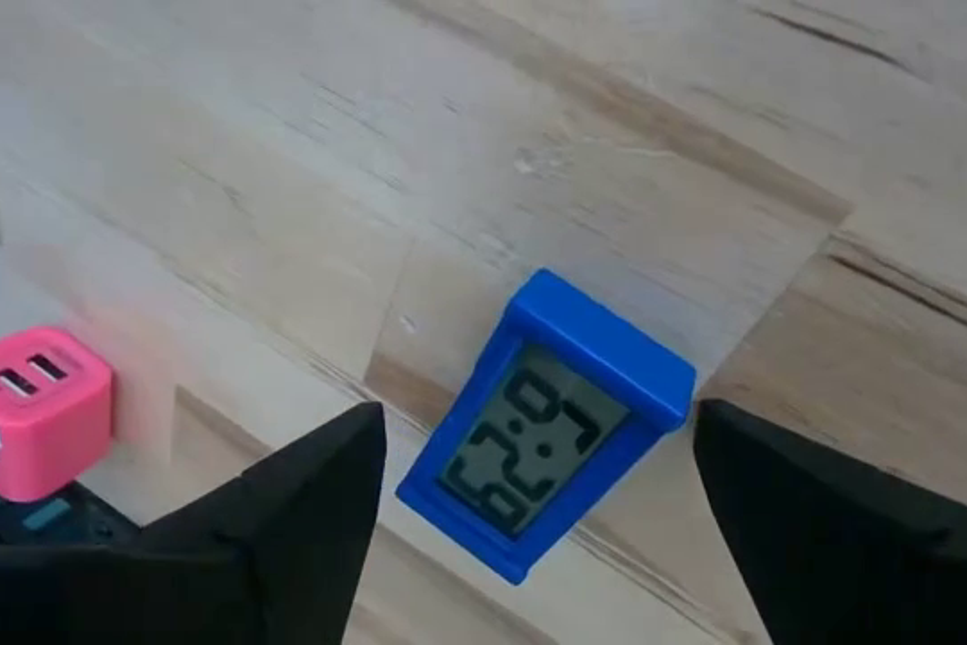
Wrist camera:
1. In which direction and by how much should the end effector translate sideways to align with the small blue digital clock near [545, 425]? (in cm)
Centering the tool tip on the small blue digital clock near [545, 425] calls for a sideways translation of 0.2 centimeters left.
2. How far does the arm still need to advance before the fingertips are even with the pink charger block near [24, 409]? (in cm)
Depth-wise, along the approach, the pink charger block near [24, 409] lies in front of the fingers by 4.8 centimeters.
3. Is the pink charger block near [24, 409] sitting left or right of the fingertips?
For alignment with the pink charger block near [24, 409], the direction of travel is left.
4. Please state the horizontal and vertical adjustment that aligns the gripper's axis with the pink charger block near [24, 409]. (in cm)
To line the gripper up with the pink charger block near [24, 409] in its own frame, it should move 14.6 centimeters left and 2.6 centimeters down.
